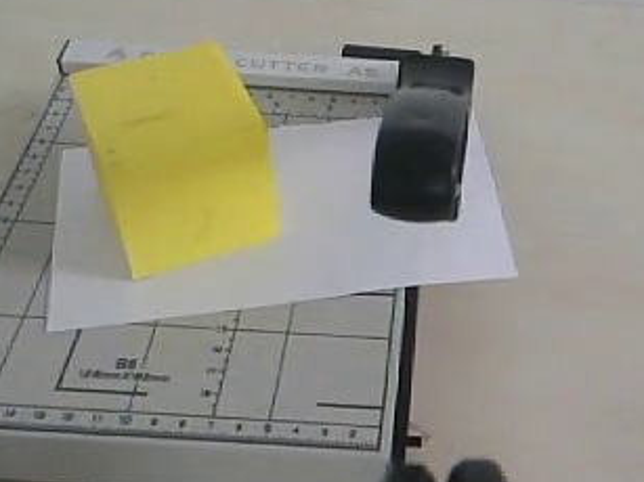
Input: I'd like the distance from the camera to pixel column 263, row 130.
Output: Roughly 40.1 centimeters from the viewpoint.
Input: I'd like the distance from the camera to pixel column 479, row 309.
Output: Roughly 45.7 centimeters from the viewpoint.
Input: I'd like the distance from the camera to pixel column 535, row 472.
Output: Roughly 39.5 centimeters from the viewpoint.
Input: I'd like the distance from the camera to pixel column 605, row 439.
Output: Roughly 40.3 centimeters from the viewpoint.
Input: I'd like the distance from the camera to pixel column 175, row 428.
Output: Roughly 37.6 centimeters from the viewpoint.
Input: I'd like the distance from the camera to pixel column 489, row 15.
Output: Roughly 62.2 centimeters from the viewpoint.
